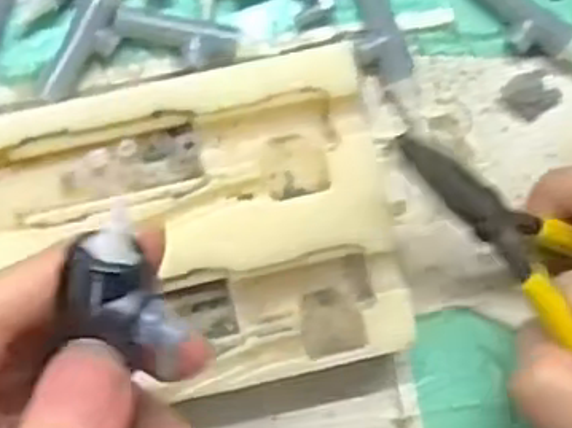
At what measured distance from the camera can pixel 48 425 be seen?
17.6 cm

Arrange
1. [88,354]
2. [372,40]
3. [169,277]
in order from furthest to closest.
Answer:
[372,40], [169,277], [88,354]

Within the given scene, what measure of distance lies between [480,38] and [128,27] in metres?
0.11

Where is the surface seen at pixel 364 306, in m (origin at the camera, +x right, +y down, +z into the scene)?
(0.022, 0.026, 0.273)

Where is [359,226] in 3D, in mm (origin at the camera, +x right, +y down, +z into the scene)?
(20, 4, 273)

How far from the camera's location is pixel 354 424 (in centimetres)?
29.1

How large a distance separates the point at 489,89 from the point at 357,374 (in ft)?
0.32

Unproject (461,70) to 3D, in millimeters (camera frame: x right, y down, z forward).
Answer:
(54, -44, 305)

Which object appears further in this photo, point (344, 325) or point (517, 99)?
point (517, 99)

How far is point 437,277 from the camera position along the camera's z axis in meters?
0.30

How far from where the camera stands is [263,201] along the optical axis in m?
0.27

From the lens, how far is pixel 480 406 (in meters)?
0.30

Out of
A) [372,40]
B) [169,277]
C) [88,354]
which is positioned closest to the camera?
[88,354]

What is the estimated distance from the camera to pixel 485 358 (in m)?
0.30

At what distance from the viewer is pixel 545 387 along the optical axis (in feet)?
0.86

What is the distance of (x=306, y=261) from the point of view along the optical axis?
27.3cm

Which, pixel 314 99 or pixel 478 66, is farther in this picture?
pixel 478 66

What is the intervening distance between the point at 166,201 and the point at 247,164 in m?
0.03

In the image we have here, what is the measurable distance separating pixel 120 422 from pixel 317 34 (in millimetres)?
153

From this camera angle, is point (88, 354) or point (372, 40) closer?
point (88, 354)

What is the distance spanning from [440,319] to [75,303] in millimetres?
148

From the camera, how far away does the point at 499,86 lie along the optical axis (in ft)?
1.00
